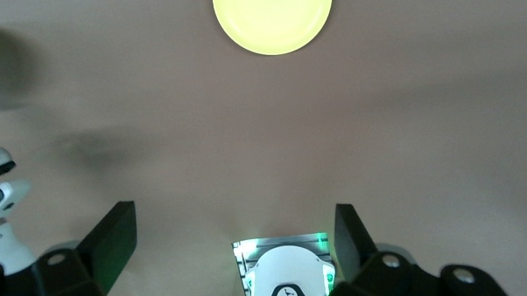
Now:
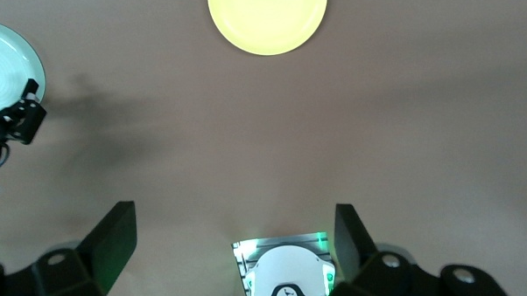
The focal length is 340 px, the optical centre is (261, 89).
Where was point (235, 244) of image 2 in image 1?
[236, 244]
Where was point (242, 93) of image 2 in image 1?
[245, 93]
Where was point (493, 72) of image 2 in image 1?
[495, 75]
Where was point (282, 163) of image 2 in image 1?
[284, 163]
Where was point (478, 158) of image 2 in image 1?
[479, 160]
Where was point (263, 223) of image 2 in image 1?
[263, 223]
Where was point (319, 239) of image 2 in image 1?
[320, 240]
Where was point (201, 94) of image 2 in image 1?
[204, 93]
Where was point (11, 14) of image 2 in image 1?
[13, 10]
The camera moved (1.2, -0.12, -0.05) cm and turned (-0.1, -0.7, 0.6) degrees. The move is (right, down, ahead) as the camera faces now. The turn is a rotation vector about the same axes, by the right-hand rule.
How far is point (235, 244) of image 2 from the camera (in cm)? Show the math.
Match in image 1: (236, 244)
Lens distortion: small
Without the rotation = (236, 244) rotated by (0.1, 0.7, -0.6) degrees = (242, 243)
Disparity in x = 242 - 235 = 7 px, too small to triangulate
Estimated depth ≈ 69.9 cm
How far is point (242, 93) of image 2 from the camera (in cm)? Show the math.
Match in image 1: (245, 93)
Lens distortion: small
Without the rotation = (245, 93) rotated by (0.1, 0.7, -0.6) degrees = (249, 93)
Disparity in x = 249 - 242 = 7 px, too small to triangulate
Estimated depth ≈ 59.2 cm
